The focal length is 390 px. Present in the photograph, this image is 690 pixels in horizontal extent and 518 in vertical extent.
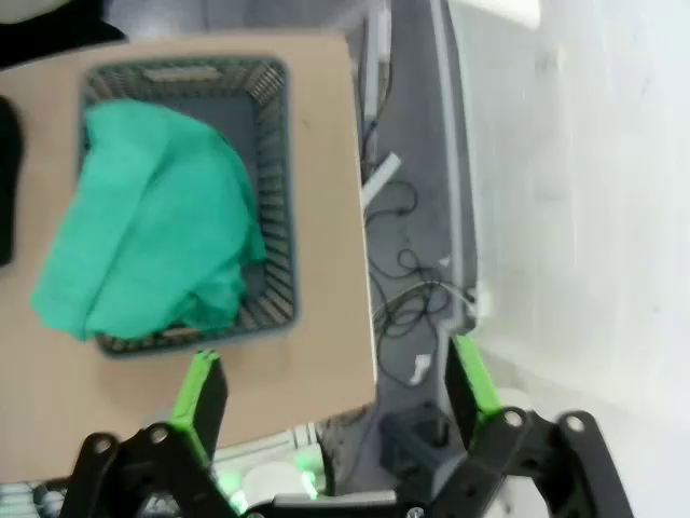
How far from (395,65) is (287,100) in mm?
1379

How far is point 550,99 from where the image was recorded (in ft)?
3.962

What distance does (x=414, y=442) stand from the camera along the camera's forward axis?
1.557 metres

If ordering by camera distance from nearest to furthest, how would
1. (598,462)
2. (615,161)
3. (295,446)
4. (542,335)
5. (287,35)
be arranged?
(598,462) < (287,35) < (295,446) < (615,161) < (542,335)

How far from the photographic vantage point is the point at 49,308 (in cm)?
25.5

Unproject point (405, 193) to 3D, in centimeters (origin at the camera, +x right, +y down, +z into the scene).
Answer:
(25.8, -31.1, 166.1)

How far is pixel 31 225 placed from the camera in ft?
1.263

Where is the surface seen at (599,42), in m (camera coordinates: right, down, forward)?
(0.827, -0.727, 0.938)

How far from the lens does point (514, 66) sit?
1.323 metres

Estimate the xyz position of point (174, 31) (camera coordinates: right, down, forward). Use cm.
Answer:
(-62.1, -84.8, 115.4)

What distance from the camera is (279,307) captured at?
0.461m

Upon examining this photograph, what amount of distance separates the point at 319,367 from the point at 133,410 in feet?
0.946

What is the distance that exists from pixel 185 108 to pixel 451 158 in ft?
4.860

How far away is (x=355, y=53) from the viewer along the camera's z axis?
1461 mm

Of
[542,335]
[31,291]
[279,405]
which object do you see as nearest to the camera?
[31,291]

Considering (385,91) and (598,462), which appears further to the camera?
(385,91)

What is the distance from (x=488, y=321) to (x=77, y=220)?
5.794 ft

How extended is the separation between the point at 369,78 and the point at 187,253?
4.660 ft

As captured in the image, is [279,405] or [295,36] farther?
[279,405]

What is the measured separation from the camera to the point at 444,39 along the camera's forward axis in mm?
1600

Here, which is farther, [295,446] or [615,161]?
[615,161]

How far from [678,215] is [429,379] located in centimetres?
135.1

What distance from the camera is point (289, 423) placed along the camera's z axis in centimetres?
58.1
